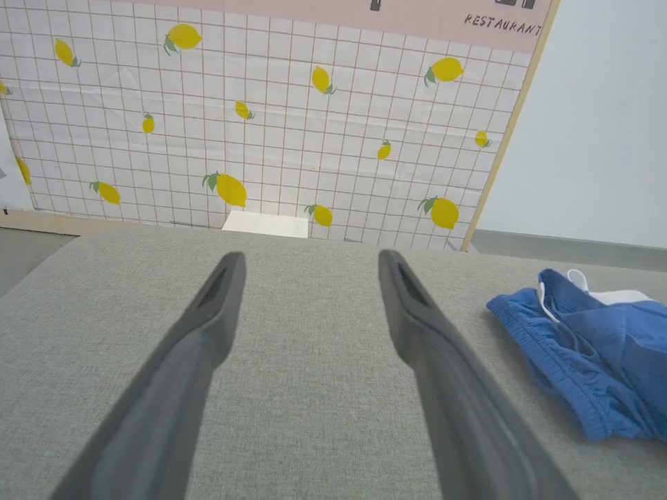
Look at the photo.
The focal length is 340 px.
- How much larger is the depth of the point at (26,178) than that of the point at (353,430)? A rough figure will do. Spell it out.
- Fifty-nine centimetres.
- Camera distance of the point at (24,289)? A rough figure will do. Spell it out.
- Thirty centimetres.
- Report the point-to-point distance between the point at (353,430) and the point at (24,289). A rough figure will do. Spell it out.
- Thirty-four centimetres.
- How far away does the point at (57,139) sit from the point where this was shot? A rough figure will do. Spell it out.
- Seventy-seven centimetres.
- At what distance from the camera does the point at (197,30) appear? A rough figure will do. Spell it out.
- Sixty-seven centimetres.
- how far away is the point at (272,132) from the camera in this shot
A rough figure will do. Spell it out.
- Eighty-one centimetres.
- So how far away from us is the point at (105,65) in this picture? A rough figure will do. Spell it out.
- Sixty-nine centimetres.
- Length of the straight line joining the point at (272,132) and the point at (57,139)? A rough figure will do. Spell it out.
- Fifty-five centimetres.
